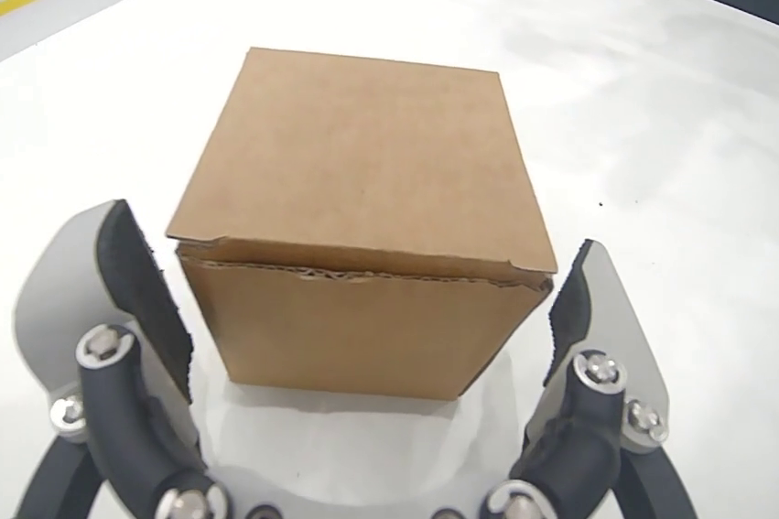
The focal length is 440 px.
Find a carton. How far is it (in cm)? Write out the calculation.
Pixel: (355, 230)
Endpoints: (177, 208), (551, 244)
Span in the image = √((551 − 177)² + (244 − 208)²) = 376 px
Real span ≈ 8.3 cm
Depth = focal length × real span ÷ span in the image = 440 × 8.3 ÷ 376 = 9.7 cm
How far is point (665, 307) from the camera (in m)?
0.188
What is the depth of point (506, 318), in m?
0.106
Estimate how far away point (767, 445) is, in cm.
15.2
